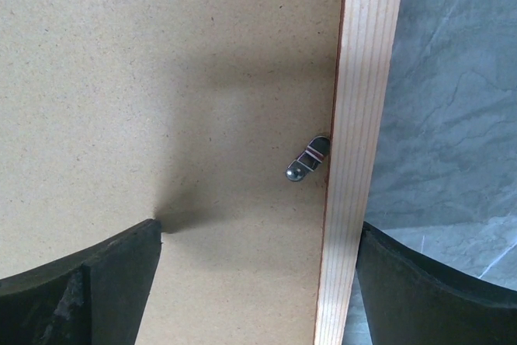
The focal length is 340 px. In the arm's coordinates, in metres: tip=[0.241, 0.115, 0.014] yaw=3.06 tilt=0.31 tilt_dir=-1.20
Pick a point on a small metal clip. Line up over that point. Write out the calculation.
Small metal clip: at (313, 155)
Where the gripper would land: (257, 218)
Offset right in the image: about 0.023 m
Offset up in the image: about 0.034 m
Image right, in the arm's axes = (cos(yaw), sin(yaw)) = (cos(3.06), sin(3.06)) = (-0.997, 0.082)
Image up, in the arm's axes = (-sin(yaw), cos(yaw)) = (-0.082, -0.997)
Move = offset right * image right + offset up * image up = 0.023 * (-0.997, 0.082) + 0.034 * (-0.082, -0.997) = (-0.026, -0.032) m
Goal = tip + move = (0.241, 0.115) + (-0.026, -0.032) = (0.215, 0.083) m
Distance to move = sqrt((-0.026)^2 + (-0.032)^2) = 0.041 m
Already lined up (within 0.02 m)? 0.041 >= 0.02, so no
